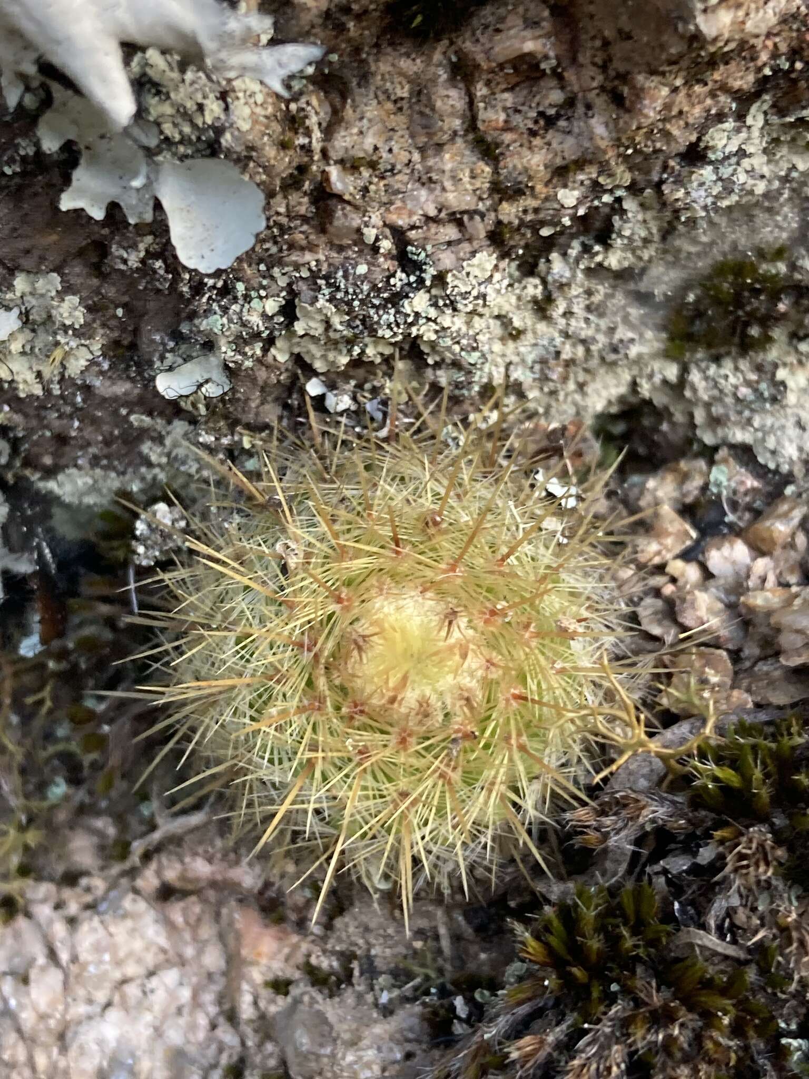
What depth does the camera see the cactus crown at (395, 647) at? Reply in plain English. Approximately 0.134 meters.
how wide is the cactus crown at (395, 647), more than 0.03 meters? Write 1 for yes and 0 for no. 1
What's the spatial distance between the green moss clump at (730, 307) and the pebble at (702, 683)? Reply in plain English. 0.047 meters or so.
